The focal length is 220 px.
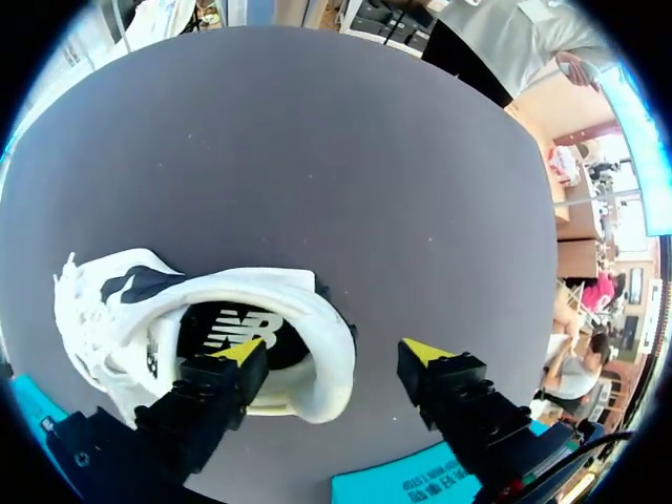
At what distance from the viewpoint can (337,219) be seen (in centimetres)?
20.0

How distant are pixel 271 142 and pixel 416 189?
15.9cm

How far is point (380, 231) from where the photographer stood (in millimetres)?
212

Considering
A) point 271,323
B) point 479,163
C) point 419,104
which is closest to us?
point 271,323

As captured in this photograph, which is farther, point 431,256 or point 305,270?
point 431,256

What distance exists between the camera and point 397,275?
215 mm

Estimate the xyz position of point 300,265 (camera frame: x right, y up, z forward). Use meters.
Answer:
(-0.029, -0.007, 0.191)

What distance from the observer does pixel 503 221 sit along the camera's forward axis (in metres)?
0.27

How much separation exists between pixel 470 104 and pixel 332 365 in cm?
45.1

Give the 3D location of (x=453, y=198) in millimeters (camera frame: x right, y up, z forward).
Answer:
(147, 72, 240)

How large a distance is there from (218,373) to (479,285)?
29.9 cm

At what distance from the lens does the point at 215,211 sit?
0.564ft

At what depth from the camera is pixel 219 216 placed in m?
0.17

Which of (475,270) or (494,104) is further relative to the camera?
(494,104)

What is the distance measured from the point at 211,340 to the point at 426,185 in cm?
25.7

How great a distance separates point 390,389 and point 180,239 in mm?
260

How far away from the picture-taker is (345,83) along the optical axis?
0.21 meters

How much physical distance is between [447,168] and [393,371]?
0.25 meters

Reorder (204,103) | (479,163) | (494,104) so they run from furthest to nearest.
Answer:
1. (494,104)
2. (479,163)
3. (204,103)

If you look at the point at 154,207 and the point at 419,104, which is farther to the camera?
the point at 419,104

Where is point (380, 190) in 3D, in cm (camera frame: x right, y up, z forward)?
(4.7, 6.7, 21.3)

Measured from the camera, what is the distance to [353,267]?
203 mm

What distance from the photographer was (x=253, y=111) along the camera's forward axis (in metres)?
0.18
